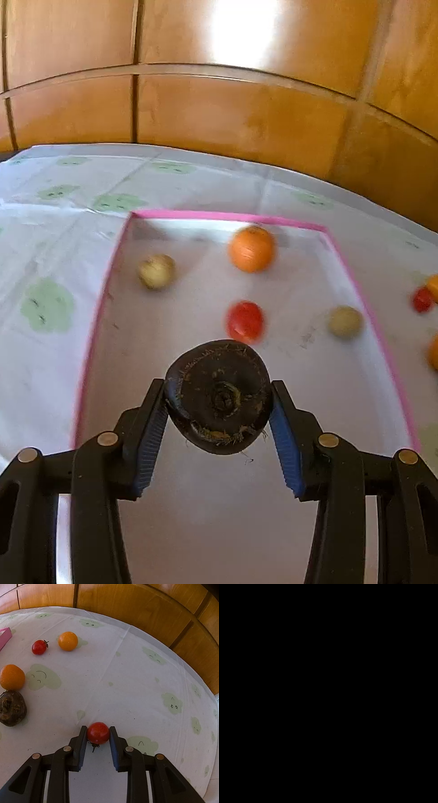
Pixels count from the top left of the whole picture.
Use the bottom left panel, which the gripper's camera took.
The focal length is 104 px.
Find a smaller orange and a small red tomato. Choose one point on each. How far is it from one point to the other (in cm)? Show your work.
Smaller orange: at (67, 641), depth: about 14.3 cm
Small red tomato: at (98, 733), depth: about 10.4 cm
Difference across the image: about 14.1 cm
Depth difference = 14.3 - 10.4 = 3.9 cm
Total distance = sqrt(difference across the image^2 + depth difference^2) = sqrt(14.1^2 + 3.9^2) = 14.6 cm
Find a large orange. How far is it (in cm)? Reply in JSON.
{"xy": [12, 676], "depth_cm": 9.6}
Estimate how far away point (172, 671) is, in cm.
20.3
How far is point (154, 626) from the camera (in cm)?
22.8
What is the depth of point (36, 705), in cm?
11.9
